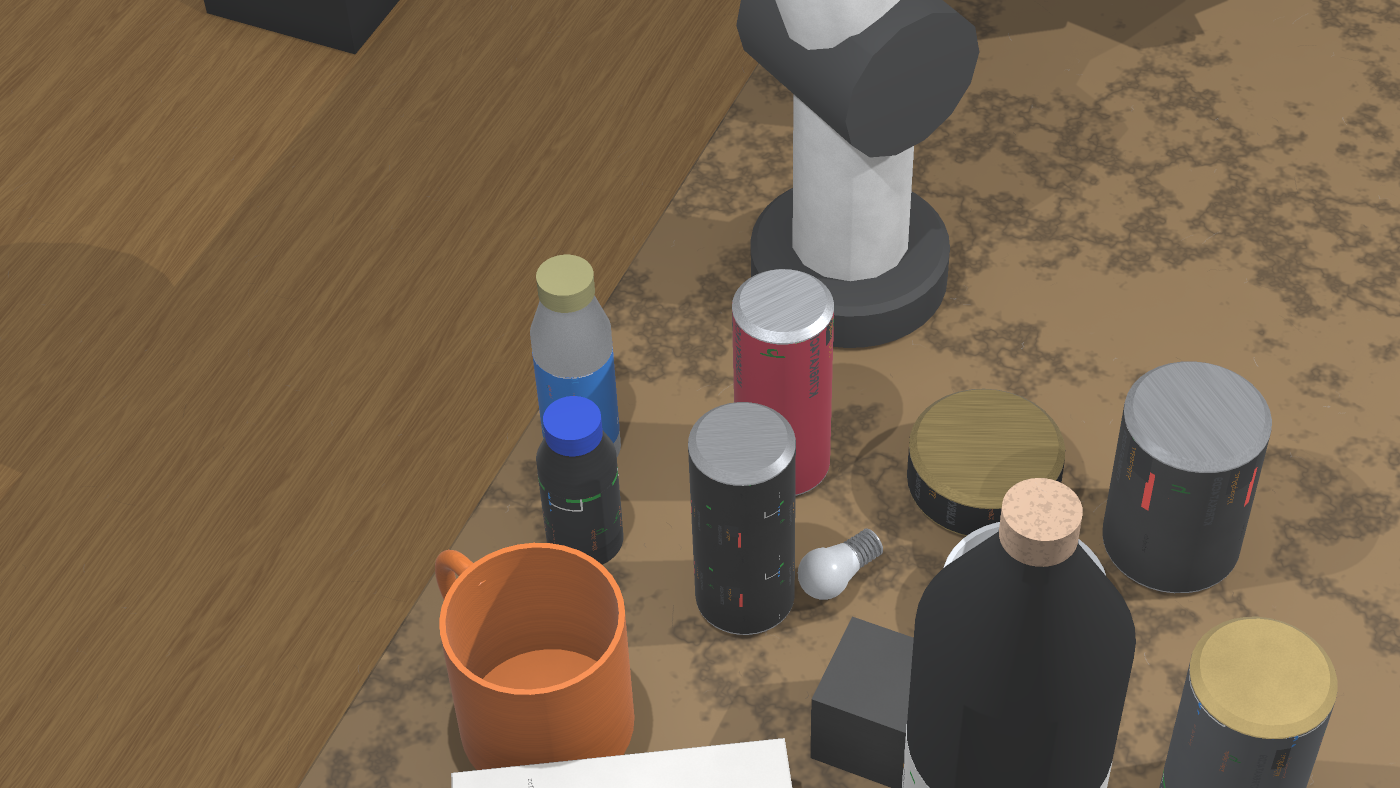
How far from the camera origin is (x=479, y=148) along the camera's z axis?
2.35 meters

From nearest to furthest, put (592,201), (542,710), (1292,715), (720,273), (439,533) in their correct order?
1. (1292,715)
2. (542,710)
3. (720,273)
4. (439,533)
5. (592,201)

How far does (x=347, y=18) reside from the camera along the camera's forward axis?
2411 mm

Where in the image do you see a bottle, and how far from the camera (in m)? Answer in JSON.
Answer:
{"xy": [573, 341], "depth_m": 1.172}

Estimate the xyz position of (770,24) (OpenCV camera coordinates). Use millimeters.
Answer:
(38, -198, 1189)

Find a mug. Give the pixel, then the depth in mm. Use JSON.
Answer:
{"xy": [535, 644], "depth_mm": 1164}

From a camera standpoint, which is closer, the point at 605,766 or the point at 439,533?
the point at 605,766

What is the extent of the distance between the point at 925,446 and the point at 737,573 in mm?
146

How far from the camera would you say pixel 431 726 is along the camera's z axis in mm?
1143

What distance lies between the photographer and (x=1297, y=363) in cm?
129.1

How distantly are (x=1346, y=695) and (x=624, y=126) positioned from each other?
1.36 metres

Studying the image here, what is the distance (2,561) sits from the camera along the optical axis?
2.00 metres

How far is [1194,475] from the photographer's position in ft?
3.63

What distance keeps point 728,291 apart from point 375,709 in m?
0.35

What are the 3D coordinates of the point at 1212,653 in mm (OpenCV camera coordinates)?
(234, 118, 1014)

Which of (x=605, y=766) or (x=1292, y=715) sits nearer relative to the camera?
(x=1292, y=715)

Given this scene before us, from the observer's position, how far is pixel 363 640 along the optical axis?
1935mm

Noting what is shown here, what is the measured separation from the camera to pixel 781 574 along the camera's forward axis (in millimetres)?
1144

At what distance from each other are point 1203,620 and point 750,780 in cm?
27.0
